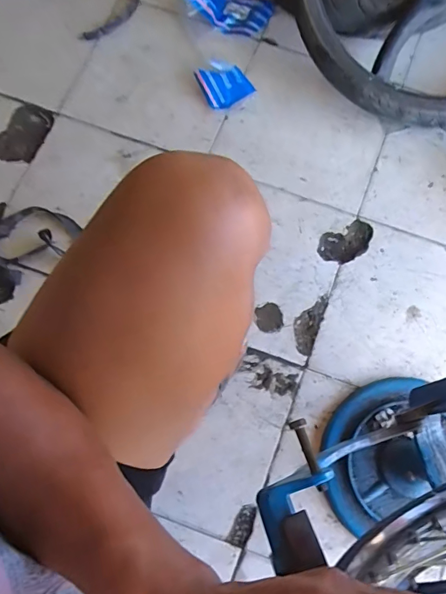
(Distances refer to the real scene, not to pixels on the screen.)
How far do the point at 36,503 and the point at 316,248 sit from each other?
629 millimetres

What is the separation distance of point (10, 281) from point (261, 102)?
0.564m

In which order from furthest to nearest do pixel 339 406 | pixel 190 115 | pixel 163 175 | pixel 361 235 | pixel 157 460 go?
pixel 190 115, pixel 361 235, pixel 339 406, pixel 157 460, pixel 163 175

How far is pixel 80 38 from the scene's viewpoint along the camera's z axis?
921 millimetres

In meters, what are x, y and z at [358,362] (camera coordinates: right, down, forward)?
(0.232, 0.113, 0.700)

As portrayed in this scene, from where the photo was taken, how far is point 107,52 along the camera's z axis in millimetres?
934

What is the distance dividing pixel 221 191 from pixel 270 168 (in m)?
0.561

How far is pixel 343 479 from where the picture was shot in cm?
62.1

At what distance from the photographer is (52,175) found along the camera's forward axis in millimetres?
837

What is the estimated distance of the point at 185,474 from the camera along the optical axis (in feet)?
2.151

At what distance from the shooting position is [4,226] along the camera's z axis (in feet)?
2.565

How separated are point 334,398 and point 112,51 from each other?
0.803m

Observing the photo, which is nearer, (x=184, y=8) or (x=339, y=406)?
(x=339, y=406)

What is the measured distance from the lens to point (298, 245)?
77.2 centimetres

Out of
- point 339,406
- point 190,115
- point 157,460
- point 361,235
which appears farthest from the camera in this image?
point 190,115

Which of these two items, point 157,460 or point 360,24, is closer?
point 157,460

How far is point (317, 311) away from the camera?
73.3cm

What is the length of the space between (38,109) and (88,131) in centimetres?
10.1

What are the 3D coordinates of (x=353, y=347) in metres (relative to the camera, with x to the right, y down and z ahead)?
(0.226, 0.089, 0.709)

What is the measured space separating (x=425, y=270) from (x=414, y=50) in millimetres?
474

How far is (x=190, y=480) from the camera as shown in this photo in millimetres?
653

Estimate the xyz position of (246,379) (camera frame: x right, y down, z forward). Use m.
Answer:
(0.041, 0.140, 0.702)

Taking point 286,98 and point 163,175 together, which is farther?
point 286,98
